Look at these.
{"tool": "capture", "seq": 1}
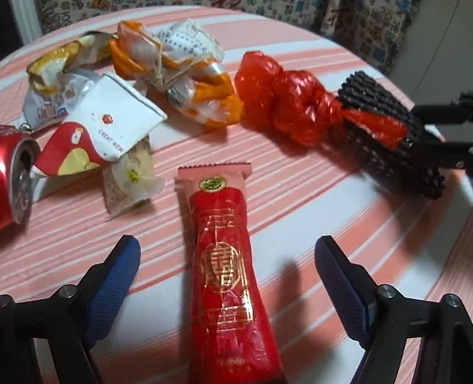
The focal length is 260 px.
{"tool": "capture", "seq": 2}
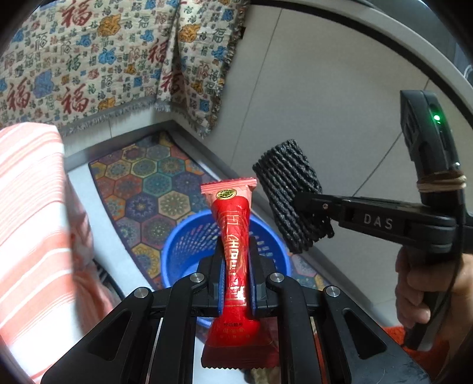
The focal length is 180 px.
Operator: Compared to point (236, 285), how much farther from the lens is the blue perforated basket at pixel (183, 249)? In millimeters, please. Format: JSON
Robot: {"answer_mm": 322}
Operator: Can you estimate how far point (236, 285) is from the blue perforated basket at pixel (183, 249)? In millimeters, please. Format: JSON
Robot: {"answer_mm": 354}
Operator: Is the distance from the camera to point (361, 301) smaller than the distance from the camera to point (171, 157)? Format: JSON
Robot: {"answer": true}
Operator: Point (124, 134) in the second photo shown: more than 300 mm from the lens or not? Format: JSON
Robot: {"answer": true}
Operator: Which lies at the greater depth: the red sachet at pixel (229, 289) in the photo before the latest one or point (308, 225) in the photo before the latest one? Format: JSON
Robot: {"answer": "point (308, 225) in the photo before the latest one"}
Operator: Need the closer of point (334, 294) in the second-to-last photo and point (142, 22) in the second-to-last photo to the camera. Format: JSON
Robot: {"answer": "point (334, 294) in the second-to-last photo"}
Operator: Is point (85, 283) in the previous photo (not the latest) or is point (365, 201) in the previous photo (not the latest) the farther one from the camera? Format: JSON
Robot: {"answer": "point (365, 201) in the previous photo (not the latest)"}
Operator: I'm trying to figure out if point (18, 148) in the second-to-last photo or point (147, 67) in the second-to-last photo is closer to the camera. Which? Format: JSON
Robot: {"answer": "point (18, 148) in the second-to-last photo"}
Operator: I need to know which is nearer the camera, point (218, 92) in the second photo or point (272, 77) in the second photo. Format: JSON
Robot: {"answer": "point (272, 77) in the second photo"}
